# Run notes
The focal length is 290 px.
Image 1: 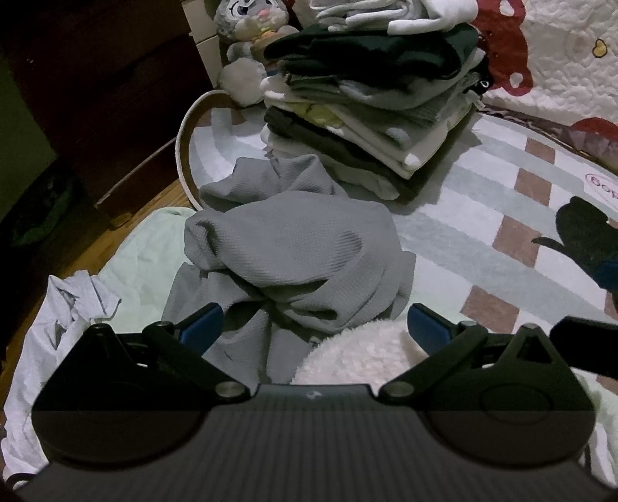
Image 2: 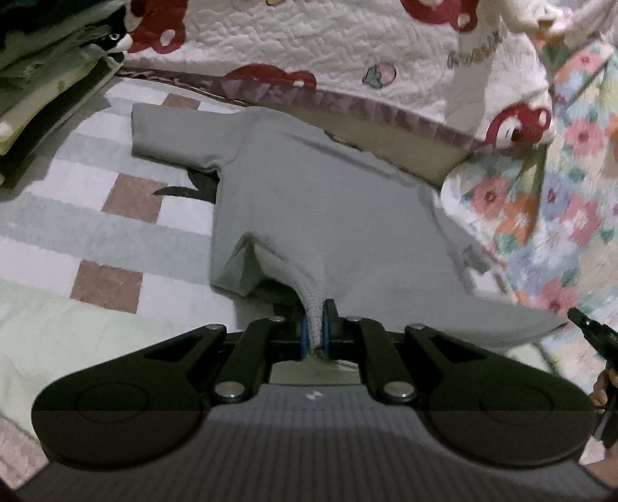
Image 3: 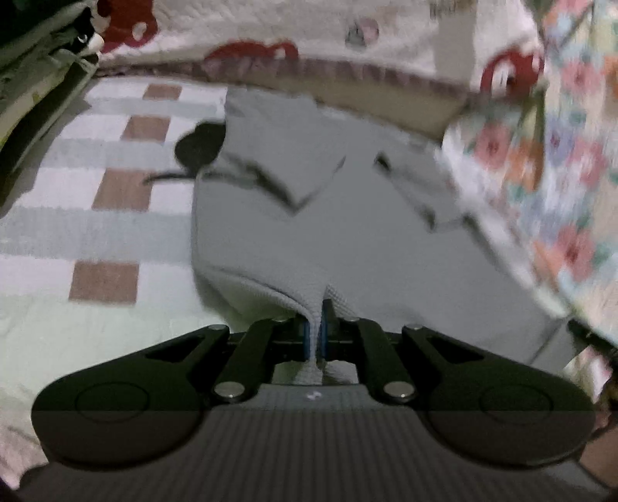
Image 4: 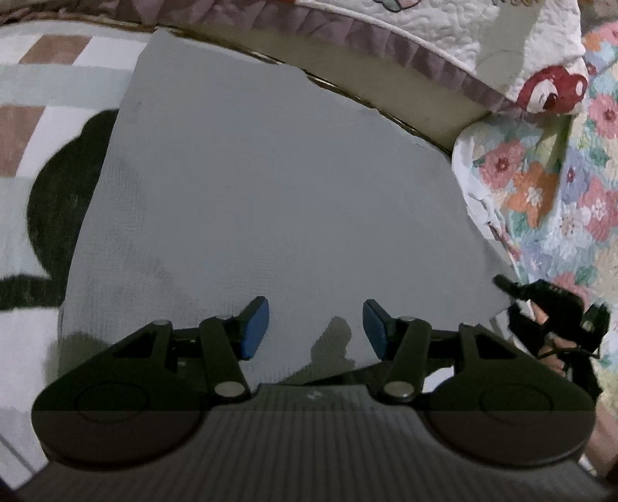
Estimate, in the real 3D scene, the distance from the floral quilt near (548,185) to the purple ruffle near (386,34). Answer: 61.8 cm
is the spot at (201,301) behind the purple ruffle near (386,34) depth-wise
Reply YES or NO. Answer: NO
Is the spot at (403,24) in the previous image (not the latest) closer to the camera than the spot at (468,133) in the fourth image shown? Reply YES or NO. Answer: YES
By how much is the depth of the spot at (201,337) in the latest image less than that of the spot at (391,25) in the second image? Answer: 38.3 cm
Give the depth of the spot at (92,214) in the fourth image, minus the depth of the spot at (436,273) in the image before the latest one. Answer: -25.4 cm
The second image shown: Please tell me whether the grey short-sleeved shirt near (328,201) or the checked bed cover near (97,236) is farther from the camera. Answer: the grey short-sleeved shirt
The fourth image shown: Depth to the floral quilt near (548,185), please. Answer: 58.5 cm
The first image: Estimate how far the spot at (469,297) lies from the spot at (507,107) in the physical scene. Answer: 47.7 cm
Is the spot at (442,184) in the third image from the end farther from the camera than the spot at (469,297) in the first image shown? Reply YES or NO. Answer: YES
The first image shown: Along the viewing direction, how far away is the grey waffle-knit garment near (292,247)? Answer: 23.4 cm
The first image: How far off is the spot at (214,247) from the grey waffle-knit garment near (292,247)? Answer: 7.6 cm
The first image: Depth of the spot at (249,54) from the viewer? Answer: 61.4 cm
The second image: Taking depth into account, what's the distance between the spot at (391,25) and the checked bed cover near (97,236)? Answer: 63.0 cm
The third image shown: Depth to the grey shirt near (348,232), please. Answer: 36.2 cm
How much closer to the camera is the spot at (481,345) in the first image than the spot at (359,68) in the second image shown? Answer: 46.3 cm
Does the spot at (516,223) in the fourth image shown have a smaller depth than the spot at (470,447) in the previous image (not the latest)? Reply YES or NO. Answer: NO
